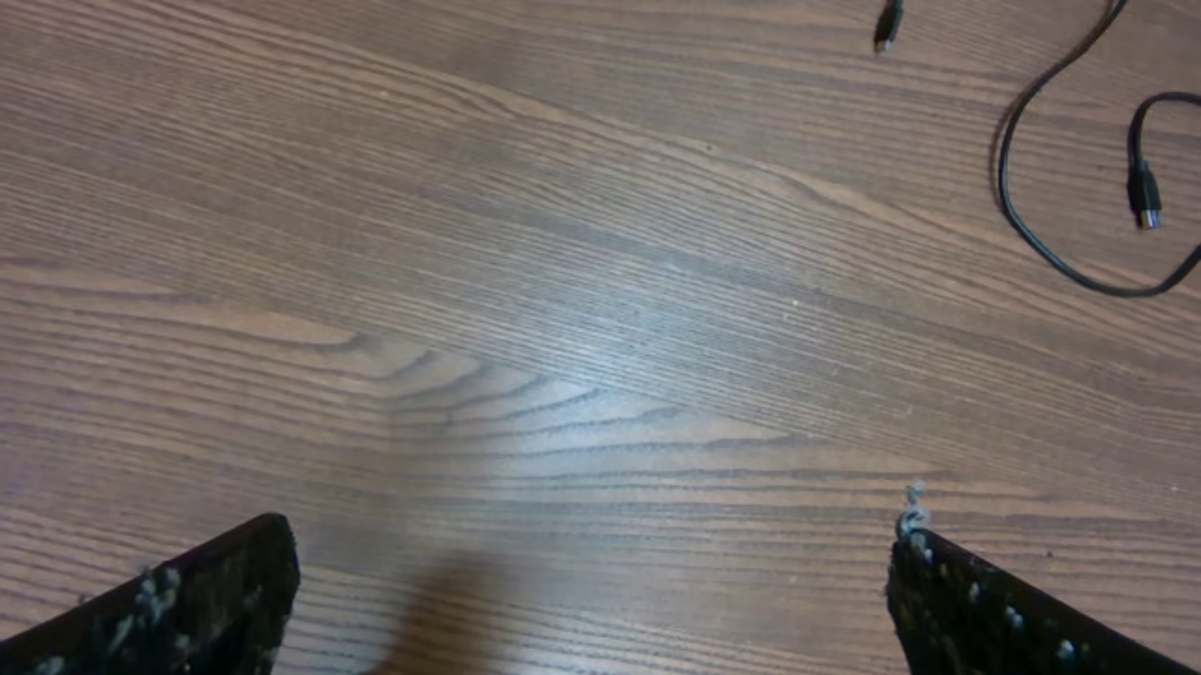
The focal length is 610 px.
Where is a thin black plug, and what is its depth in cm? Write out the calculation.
Position in the image: (1145, 188)
Opposite edges: (1139, 160), (1149, 227)
Size in the image = sqrt((1149 - 1139)^2 + (227 - 160)^2) = 68 px
True size ≈ 4.9 cm
Distance from the camera = focal length * true size / size in the image = 610 * 4.9 / 68 = 44.0 cm
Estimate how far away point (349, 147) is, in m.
0.342
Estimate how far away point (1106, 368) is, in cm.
40.4
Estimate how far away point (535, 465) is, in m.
0.334
